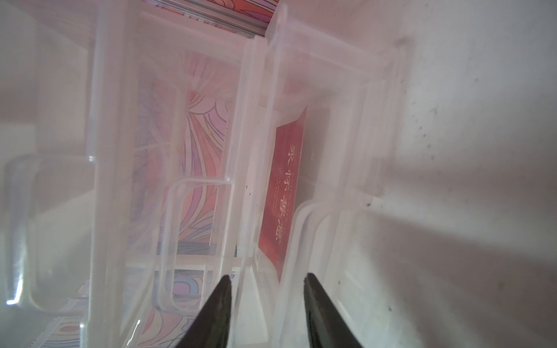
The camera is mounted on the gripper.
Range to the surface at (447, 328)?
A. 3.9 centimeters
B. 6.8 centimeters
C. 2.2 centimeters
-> B.
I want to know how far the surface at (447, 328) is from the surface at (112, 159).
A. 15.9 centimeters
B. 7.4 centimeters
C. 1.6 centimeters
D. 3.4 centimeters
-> A.
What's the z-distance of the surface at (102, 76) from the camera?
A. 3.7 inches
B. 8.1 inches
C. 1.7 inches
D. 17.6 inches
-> A.
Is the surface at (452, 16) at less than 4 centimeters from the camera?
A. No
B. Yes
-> A.
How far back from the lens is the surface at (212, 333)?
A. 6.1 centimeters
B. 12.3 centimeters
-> A.
